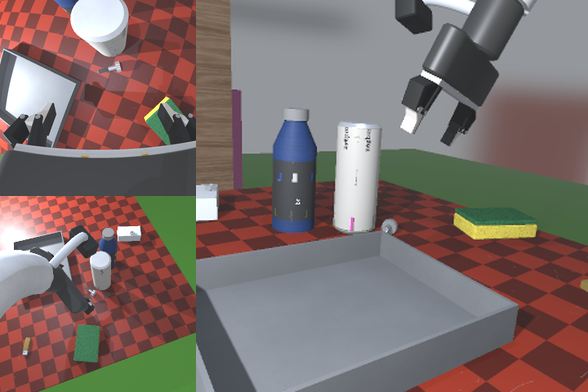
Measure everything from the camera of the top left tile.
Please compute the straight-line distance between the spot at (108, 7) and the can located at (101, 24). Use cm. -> About 1.8 centimeters, straight-line.
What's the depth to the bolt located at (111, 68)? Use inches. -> About 8.8 inches.
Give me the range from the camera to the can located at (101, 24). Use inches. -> About 3.9 inches.
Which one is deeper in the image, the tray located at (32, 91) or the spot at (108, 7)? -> Looks like the tray located at (32, 91).
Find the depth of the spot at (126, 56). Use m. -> 0.228 meters from the camera.
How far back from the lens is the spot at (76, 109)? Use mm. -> Close to 266 millimeters.
